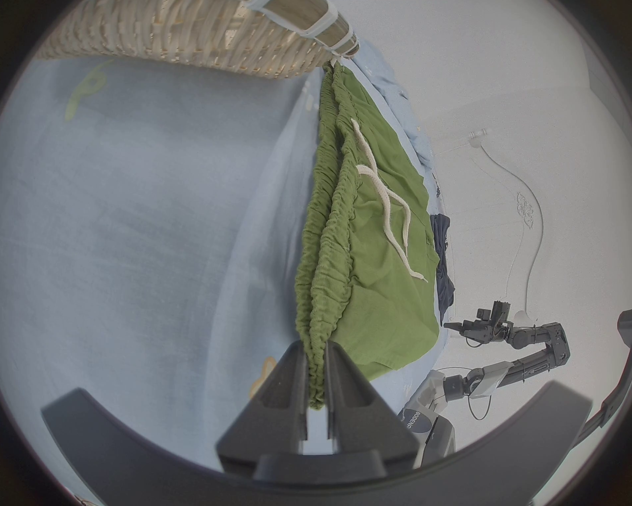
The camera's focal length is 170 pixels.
The depth of pixel (170, 241) is 6.1 centimeters.
Measured from the camera, pixel (340, 195) is 11.2 centimeters away.
In this image, the depth of pixel (363, 134) is roughly 15.6 centimeters.
Depth-wise, of pixel (205, 268) and pixel (320, 117), the nearer is pixel (205, 268).
From the look of it, pixel (217, 234) is 7.7 centimeters from the camera.
